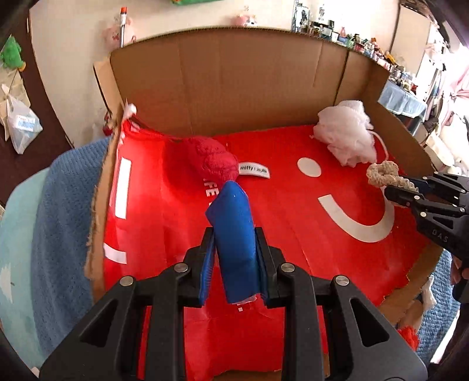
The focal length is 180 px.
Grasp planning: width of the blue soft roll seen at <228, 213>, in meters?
0.02 m
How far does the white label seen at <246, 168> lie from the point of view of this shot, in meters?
0.18 m
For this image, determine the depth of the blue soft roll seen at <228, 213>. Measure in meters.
0.10 m
